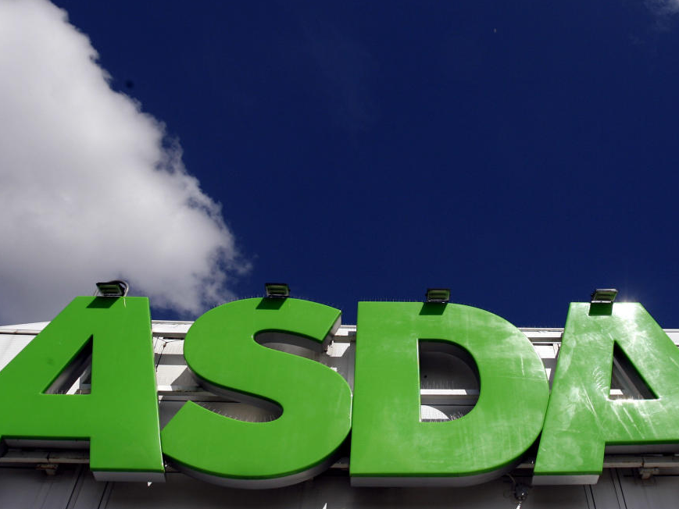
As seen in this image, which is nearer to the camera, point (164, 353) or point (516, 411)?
point (516, 411)

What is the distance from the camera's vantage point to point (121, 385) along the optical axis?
35.5ft

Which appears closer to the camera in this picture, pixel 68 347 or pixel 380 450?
pixel 380 450

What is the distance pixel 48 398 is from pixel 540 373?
9.59 metres

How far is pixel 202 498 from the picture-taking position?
10.1 metres

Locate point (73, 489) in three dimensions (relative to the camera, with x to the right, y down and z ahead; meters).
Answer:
(-4.91, 4.35, 10.24)

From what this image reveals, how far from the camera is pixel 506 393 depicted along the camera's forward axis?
35.3ft

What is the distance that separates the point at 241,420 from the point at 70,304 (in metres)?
4.97

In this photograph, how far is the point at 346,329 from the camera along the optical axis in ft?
44.1

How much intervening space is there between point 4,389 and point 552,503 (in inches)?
414

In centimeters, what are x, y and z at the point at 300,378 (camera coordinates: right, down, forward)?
(-77, 245, 1098)

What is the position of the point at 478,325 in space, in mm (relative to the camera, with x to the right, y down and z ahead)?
(3021, 1552, 12225)

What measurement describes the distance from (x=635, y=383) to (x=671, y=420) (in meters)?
1.13

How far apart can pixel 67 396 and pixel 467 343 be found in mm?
8067

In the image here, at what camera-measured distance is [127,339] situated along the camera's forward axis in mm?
11783

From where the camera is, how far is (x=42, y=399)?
416 inches

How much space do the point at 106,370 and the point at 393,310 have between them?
617 centimetres

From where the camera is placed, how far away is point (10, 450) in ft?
34.0

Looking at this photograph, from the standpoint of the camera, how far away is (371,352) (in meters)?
11.6

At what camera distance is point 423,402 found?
11.6 m

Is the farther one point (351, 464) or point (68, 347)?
point (68, 347)
